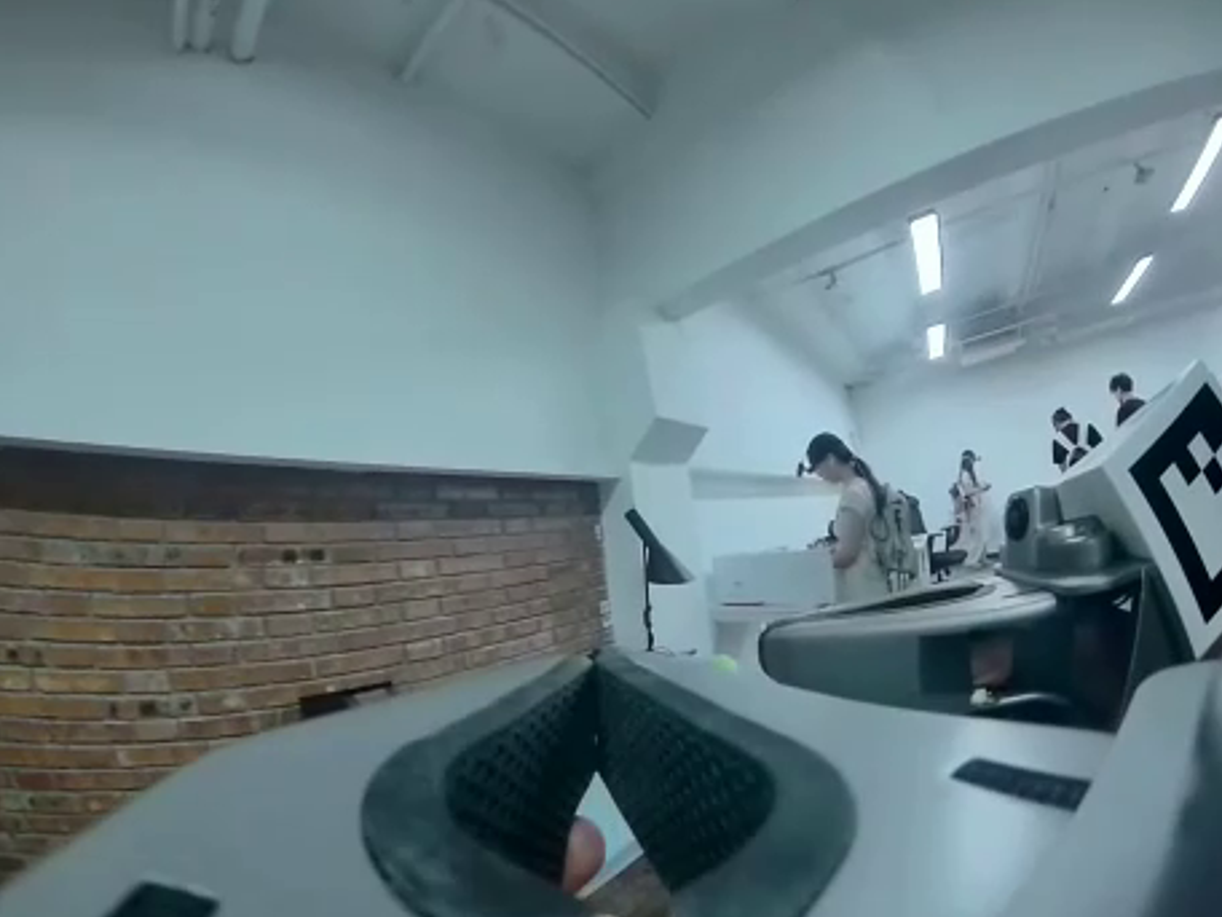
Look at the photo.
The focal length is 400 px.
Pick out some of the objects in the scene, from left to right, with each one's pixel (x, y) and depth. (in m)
1. white box: [781, 577], 1.717 m
2. ceiling light: [925, 231], 2.003 m

